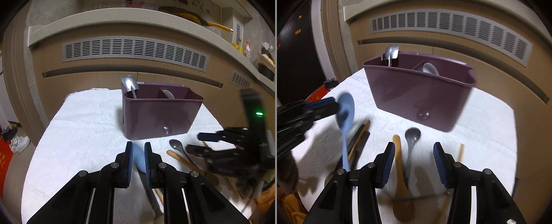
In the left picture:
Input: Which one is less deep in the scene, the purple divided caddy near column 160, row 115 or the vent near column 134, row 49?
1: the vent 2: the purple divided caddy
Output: 2
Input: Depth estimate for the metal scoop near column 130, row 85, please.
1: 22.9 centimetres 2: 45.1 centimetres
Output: 1
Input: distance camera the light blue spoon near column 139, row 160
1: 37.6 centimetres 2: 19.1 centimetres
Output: 2
